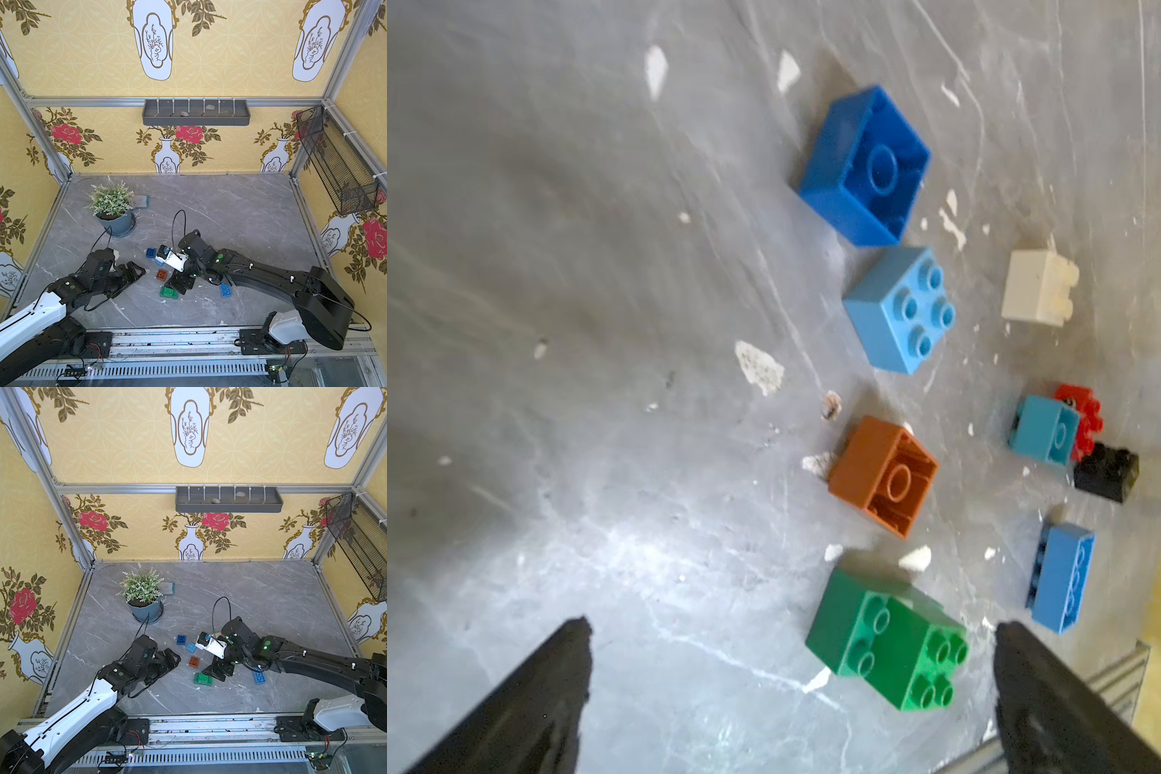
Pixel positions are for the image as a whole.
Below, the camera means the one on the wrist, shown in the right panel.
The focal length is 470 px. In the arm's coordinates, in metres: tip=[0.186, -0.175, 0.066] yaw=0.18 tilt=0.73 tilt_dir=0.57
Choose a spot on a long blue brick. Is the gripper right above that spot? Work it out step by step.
Long blue brick: at (1063, 586)
Going straight down, the gripper lands at: (660, 529)
Gap right in the picture ≈ 0.267 m
Gap up in the picture ≈ -0.121 m
Picture right, in the arm's axes = (cos(yaw), sin(yaw)) = (cos(0.18), sin(0.18)) = (0.984, 0.179)
Picture up, in the arm's axes = (-sin(yaw), cos(yaw)) = (-0.179, 0.984)
Move = gap right × picture right + gap up × picture up = 0.267 × (0.984, 0.179) + (-0.121) × (-0.179, 0.984) = (0.284, -0.071) m
Goal = tip + move = (0.186, -0.175) + (0.284, -0.071) = (0.470, -0.246) m
Distance to move = √(0.284² + (-0.071)²) = 0.293 m
Lined up (within 0.02 m)? 0.293 ≥ 0.02, so no
